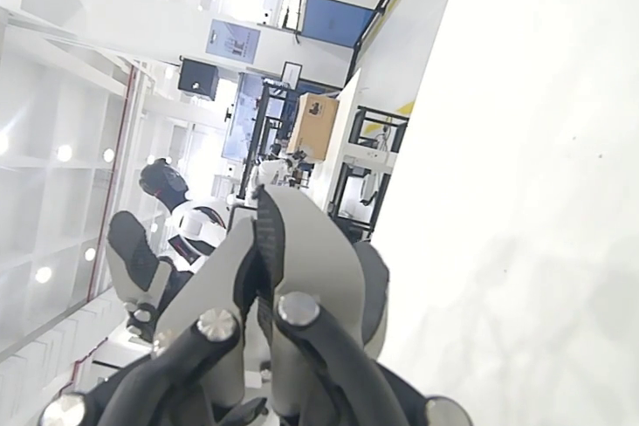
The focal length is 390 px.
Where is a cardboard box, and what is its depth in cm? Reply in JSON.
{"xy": [312, 131], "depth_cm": 181.0}
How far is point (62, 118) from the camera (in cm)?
408.8
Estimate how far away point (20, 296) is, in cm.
409.3
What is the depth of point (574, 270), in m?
0.207
